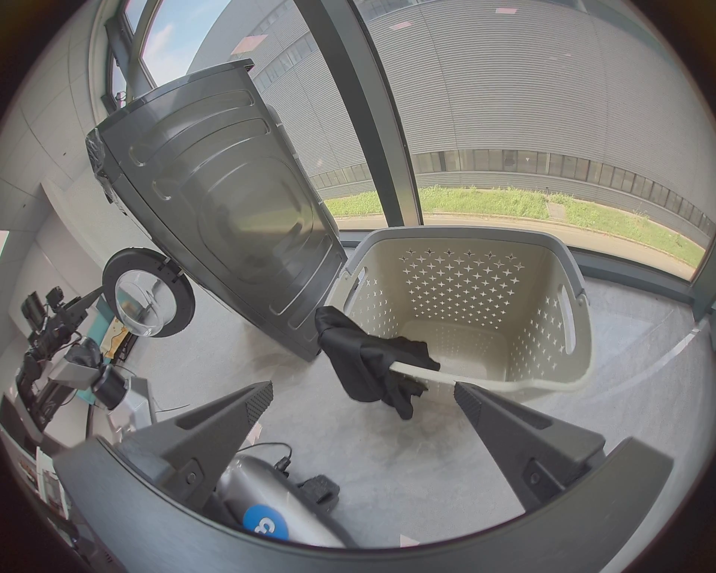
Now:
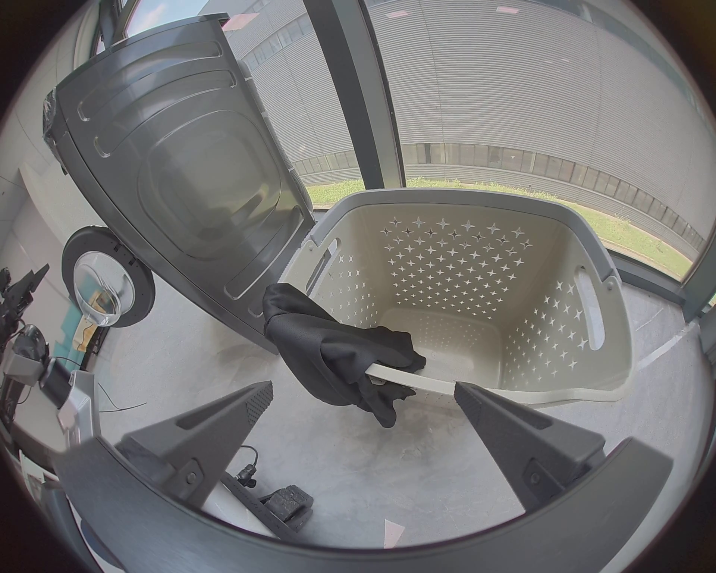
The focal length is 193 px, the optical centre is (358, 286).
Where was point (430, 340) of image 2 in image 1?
[445, 348]
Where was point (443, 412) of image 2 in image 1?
[454, 411]
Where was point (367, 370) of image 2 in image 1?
[391, 367]
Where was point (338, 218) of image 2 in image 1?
[365, 251]
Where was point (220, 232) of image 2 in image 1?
[266, 261]
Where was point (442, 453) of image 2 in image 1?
[454, 447]
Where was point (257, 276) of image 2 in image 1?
[295, 296]
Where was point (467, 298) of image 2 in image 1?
[475, 311]
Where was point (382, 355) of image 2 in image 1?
[402, 358]
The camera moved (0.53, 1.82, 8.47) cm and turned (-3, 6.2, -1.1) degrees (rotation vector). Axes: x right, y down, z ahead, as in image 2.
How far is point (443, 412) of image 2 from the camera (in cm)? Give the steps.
In image 1: (454, 411)
Lens distortion: too large to triangulate
Depth by eye ~ 37.3 cm
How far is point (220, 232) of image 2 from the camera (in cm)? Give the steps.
In image 1: (266, 261)
Lens distortion: too large to triangulate
Depth by eye ~ 33.1 cm
